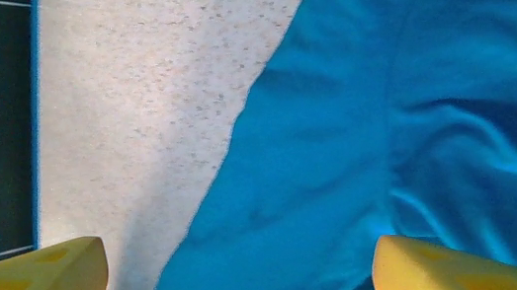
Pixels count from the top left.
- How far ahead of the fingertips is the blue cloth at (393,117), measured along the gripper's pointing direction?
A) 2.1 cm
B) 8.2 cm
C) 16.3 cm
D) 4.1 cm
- B
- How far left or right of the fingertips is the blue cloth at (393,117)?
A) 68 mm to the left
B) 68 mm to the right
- B
